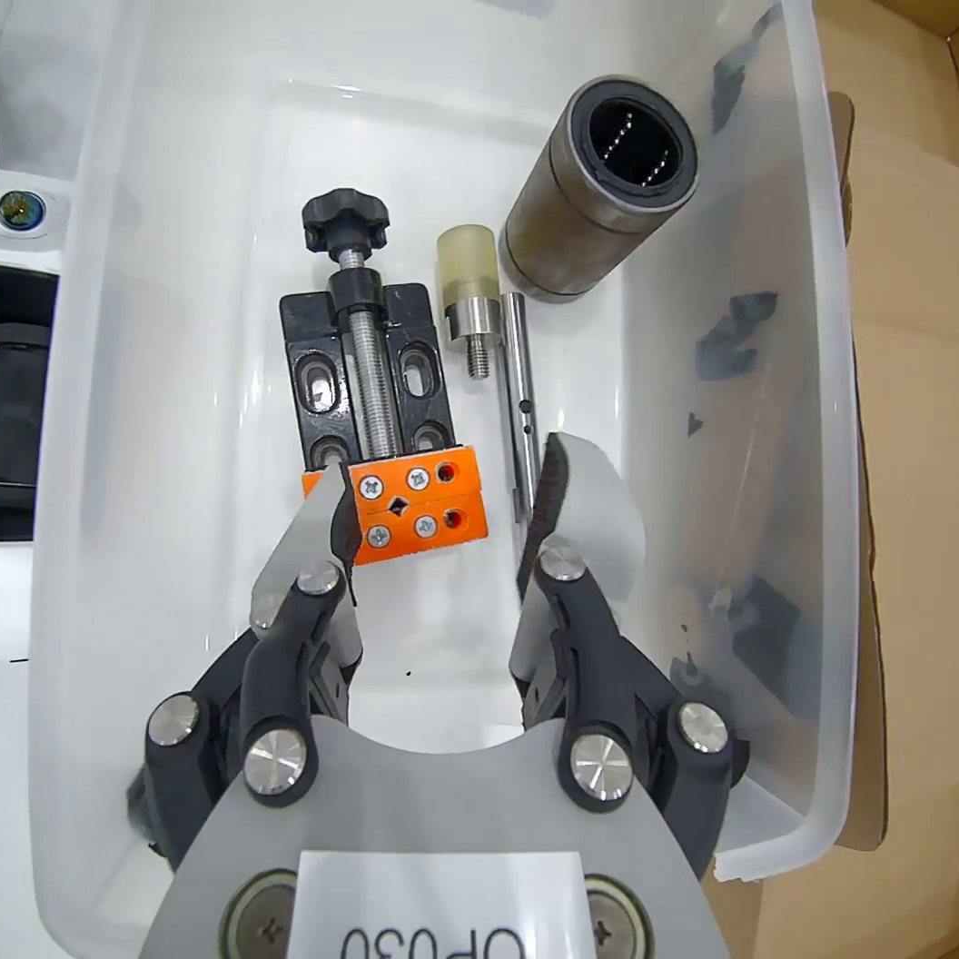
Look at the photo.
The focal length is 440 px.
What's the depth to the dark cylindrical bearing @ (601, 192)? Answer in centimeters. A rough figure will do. 13 centimeters
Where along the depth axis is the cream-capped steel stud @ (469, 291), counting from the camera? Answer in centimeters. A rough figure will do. 18 centimeters
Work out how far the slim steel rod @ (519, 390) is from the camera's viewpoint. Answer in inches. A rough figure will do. 8 inches
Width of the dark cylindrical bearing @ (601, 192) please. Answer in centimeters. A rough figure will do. 5 centimeters
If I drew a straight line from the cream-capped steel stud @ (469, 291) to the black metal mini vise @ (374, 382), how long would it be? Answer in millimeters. 59 millimeters
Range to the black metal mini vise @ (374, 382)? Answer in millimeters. 156 millimeters
